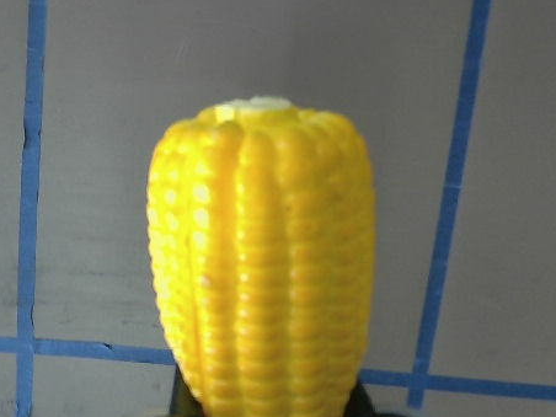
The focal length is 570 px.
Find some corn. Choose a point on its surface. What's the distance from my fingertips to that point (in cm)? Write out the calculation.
Where the fingertips would meet: pixel (260, 380), depth: about 16.0 cm
Corn: pixel (260, 187), depth: about 10.8 cm
Ahead = object depth - fingertip depth = 10.8 - 16.0 = -5.2 cm
Right of the fingertips: about -0.4 cm
Down from the fingertips: about -5.6 cm
Total distance = sqrt(ahead^2 + right^2 + down^2) = sqrt((-5.2)^2 + (-0.4)^2 + (-5.6)^2) = 7.7 cm
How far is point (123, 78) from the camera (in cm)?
31.8
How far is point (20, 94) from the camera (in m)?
0.32
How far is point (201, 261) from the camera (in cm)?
11.4
